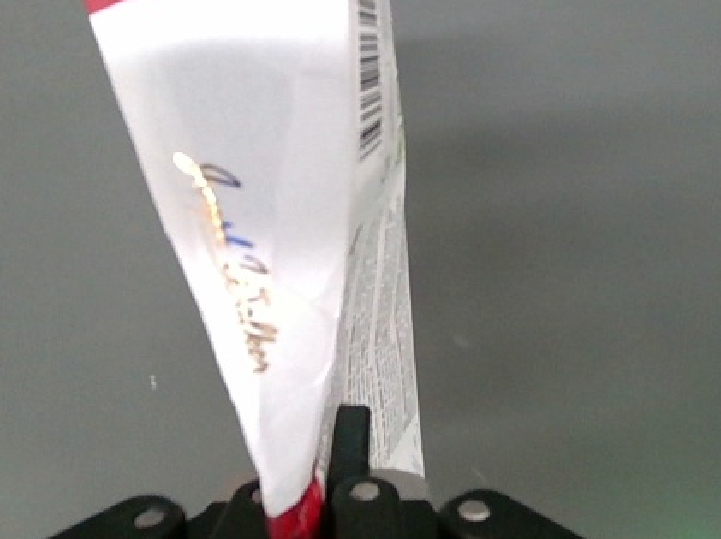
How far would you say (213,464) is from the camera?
49.7 cm

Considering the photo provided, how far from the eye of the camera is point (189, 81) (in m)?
0.094

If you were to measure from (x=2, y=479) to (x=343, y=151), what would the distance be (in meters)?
0.512

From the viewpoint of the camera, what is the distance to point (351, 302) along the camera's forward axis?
0.385 feet

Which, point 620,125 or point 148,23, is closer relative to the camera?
point 148,23

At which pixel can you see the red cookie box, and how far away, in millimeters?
[271, 171], 98 millimeters

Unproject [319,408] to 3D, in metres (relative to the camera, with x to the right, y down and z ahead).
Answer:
(-0.007, 0.022, 0.109)

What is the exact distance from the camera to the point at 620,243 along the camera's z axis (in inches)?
16.49

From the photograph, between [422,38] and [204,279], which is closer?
[204,279]

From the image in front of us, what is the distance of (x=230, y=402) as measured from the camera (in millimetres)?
474

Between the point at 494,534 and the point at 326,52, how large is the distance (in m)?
0.077

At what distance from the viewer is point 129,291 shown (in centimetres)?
43.7

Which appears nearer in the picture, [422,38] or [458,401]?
[422,38]

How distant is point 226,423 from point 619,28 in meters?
0.363

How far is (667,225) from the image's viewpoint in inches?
16.26

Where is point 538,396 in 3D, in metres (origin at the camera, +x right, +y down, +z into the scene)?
(0.125, 0.088, 0.469)

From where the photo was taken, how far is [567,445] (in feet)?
1.598

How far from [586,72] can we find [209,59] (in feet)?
1.082
